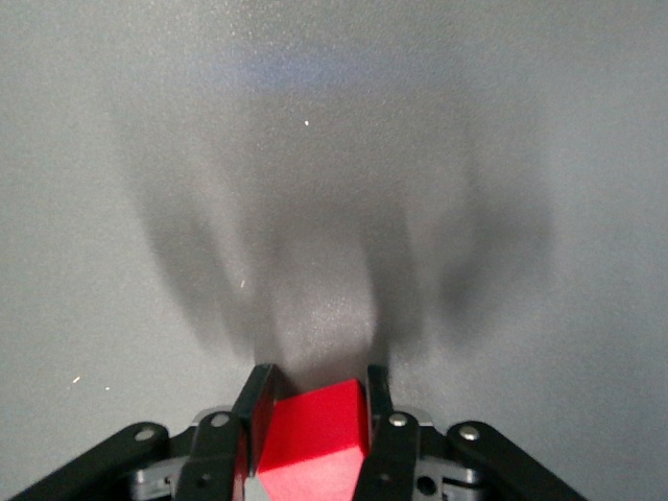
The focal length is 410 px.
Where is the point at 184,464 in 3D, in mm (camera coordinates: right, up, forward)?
(-35, -48, 91)

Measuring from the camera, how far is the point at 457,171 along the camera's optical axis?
13.3 cm

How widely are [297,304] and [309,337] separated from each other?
0.54 inches

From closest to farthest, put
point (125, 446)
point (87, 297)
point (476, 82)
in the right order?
1. point (125, 446)
2. point (476, 82)
3. point (87, 297)

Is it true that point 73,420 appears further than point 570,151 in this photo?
Yes

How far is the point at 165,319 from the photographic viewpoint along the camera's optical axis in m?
0.15

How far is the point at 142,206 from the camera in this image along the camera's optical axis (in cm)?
13.7

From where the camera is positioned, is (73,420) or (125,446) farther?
(73,420)

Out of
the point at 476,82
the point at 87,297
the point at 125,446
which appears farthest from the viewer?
the point at 87,297

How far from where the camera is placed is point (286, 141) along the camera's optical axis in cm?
13.1

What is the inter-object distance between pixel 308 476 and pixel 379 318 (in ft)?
0.18

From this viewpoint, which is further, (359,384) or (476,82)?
(359,384)

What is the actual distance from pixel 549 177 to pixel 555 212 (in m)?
0.01

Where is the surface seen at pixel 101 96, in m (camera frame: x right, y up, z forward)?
(-0.075, 0.050, 0.128)

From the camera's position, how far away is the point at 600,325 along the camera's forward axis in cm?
14.6

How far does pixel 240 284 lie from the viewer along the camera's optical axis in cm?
14.4

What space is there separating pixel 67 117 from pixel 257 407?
113 millimetres

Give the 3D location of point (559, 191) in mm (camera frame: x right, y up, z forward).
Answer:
(75, 20, 134)

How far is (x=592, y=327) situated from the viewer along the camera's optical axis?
14.6 centimetres

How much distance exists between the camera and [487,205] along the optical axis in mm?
136

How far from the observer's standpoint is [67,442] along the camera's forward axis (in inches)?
6.43

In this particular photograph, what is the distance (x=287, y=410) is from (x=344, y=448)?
0.106 ft
